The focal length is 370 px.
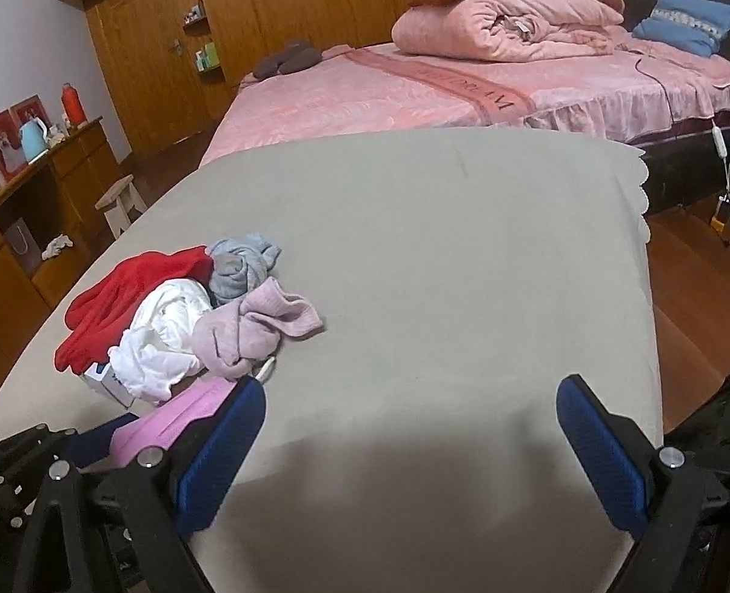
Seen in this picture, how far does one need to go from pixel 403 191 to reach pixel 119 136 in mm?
3997

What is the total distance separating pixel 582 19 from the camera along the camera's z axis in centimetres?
80.2

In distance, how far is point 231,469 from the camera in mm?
89

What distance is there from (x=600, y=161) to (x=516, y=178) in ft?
0.323

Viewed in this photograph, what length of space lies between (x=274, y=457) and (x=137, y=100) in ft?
13.214

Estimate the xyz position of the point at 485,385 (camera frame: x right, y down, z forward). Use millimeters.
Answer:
(56, 42, 164)

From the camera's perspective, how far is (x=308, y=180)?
0.366 m

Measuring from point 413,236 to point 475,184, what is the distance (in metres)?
0.081

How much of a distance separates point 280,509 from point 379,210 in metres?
0.227

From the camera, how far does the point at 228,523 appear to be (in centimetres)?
14.1

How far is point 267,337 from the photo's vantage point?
0.199m

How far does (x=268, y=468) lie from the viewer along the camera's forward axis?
0.523 ft

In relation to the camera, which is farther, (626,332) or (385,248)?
(385,248)

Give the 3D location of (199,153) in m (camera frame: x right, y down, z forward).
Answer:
(-1.374, -1.127, 2.641)

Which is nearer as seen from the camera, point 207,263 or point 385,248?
point 207,263

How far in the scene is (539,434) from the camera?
13.9 cm

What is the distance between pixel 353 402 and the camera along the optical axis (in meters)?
0.176

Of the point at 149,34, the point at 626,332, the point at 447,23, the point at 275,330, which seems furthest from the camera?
the point at 149,34

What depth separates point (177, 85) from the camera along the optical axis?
2856 millimetres

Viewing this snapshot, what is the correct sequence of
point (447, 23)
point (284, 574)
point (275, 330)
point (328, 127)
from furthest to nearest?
point (447, 23)
point (328, 127)
point (275, 330)
point (284, 574)

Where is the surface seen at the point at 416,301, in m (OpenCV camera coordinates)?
(0.030, 0.003, 0.213)

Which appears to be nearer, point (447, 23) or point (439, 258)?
point (439, 258)

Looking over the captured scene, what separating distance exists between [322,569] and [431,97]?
82.5cm
